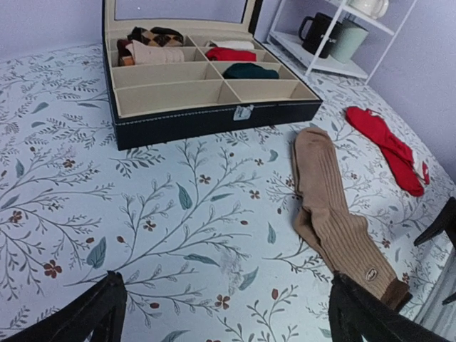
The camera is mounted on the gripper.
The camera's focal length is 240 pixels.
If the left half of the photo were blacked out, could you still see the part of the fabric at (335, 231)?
yes

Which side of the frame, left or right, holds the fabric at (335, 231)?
right

